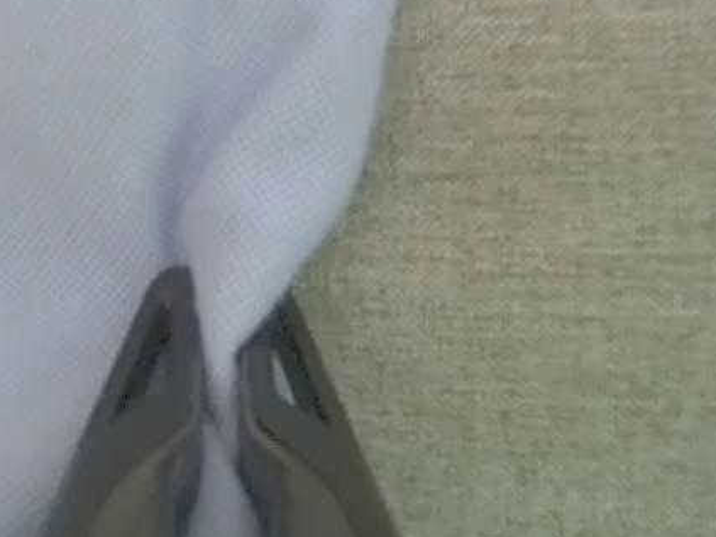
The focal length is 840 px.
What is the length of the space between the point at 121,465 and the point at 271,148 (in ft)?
0.139

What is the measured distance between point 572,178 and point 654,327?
0.019 meters

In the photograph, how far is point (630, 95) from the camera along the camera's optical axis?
0.101 metres

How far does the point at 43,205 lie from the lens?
10.7cm

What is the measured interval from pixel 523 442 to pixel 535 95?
0.131 feet

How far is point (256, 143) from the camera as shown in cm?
9.8

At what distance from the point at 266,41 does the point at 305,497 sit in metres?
0.055

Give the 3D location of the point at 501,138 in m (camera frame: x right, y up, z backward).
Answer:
(0.016, 0.015, -0.102)

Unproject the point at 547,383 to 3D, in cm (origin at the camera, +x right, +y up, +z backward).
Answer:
(2.1, -1.3, -10.2)

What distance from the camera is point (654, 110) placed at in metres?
0.100

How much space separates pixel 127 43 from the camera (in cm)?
10.4

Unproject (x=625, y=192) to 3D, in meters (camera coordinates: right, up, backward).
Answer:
(0.029, 0.009, -0.101)

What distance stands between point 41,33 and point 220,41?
0.026 metres

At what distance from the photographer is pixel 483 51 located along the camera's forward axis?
10.2cm

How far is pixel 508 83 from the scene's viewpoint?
0.334ft

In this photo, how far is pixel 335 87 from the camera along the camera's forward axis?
0.100 meters

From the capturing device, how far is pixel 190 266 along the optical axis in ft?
0.317

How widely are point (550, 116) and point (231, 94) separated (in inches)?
1.47
